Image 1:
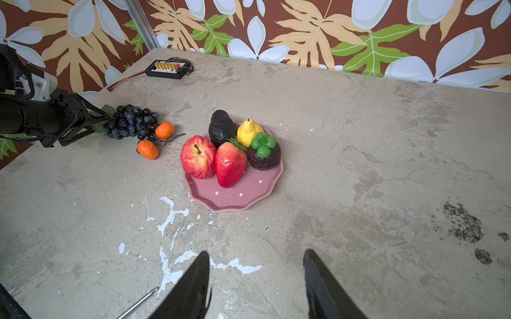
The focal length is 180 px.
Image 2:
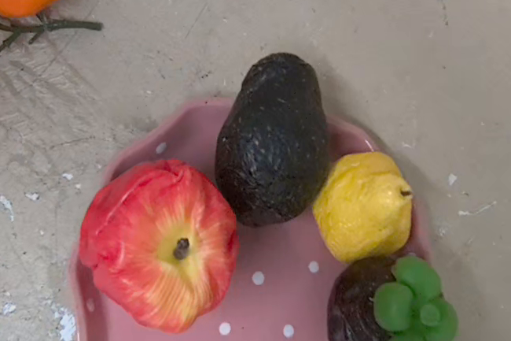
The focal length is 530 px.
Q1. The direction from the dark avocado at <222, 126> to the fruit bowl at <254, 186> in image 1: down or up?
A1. Down

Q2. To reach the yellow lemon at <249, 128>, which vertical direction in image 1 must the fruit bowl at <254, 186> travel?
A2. Up

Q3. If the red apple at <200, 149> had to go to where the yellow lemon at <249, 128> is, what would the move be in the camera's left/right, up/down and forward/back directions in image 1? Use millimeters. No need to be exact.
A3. 86 millimetres to the right, 39 millimetres up and 30 millimetres forward

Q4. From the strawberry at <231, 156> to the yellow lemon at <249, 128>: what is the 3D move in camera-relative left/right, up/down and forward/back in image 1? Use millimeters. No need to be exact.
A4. 29 millimetres to the right, 50 millimetres up and 36 millimetres forward

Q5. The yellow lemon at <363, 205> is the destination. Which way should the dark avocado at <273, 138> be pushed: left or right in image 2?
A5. Right

